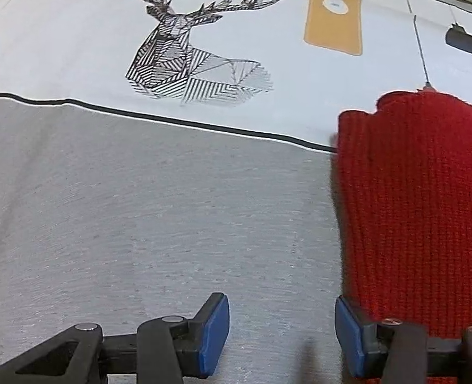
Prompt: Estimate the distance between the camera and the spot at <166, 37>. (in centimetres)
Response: 33.8

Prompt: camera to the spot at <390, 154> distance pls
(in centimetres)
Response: 23.5

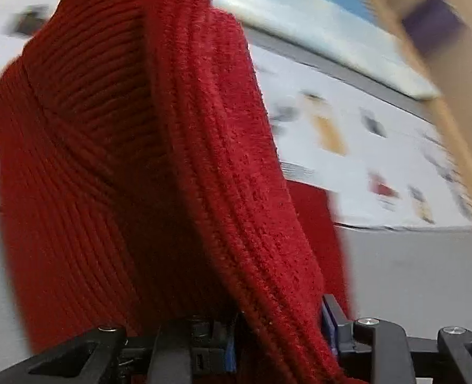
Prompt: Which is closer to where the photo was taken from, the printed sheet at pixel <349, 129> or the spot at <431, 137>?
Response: printed sheet at pixel <349, 129>

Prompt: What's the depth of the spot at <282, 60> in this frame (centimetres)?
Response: 62.0

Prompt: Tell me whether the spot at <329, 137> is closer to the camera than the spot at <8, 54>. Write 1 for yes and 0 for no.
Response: 0

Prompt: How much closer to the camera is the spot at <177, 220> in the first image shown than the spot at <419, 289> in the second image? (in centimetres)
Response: 30.2

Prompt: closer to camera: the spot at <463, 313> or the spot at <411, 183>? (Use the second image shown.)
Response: spot at <463, 313>

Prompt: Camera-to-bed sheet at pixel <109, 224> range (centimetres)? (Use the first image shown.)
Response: 24.2

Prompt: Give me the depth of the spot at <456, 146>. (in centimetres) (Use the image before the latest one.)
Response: 22.5

